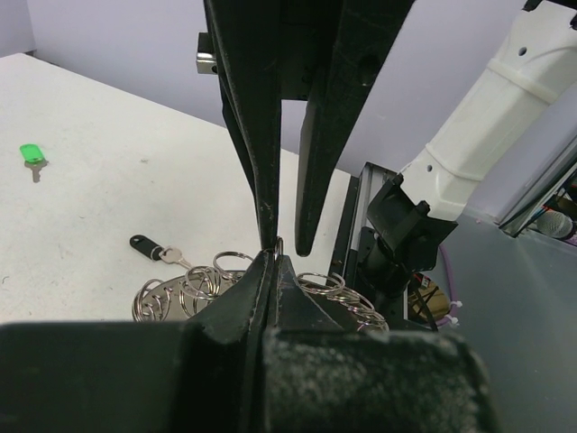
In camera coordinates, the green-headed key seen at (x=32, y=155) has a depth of 48.3 centimeters.
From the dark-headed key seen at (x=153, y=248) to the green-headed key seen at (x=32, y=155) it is 23.6 centimeters.
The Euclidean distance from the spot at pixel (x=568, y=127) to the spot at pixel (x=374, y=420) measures 71.4 centimeters.
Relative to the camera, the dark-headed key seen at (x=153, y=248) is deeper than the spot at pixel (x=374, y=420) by 39.3 centimeters.
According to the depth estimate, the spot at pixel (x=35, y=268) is 36.7 centimeters from the camera.
